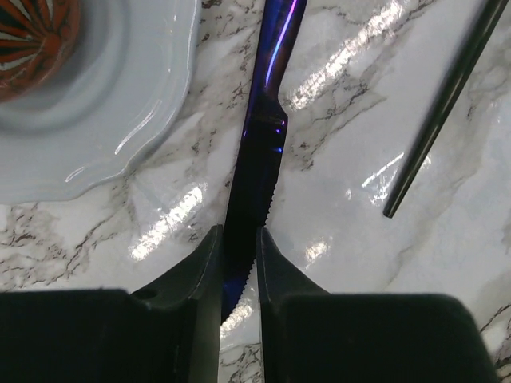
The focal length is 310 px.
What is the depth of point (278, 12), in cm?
12.7
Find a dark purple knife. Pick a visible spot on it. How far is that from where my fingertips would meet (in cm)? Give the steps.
Where the fingertips would meet: at (244, 234), depth ≈ 14.9 cm
Dark purple knife: at (265, 127), depth ≈ 13.9 cm
Forward = object depth - fingertip depth = 13.9 - 14.9 = -1.0 cm
Right of the fingertips ≈ 1.0 cm
Down from the fingertips ≈ -4.9 cm
Total distance = sqrt(forward^2 + right^2 + down^2) = sqrt((-1.0)^2 + 1.0^2 + (-4.9)^2) = 5.1 cm
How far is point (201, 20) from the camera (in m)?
0.132
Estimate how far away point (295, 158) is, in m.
0.145
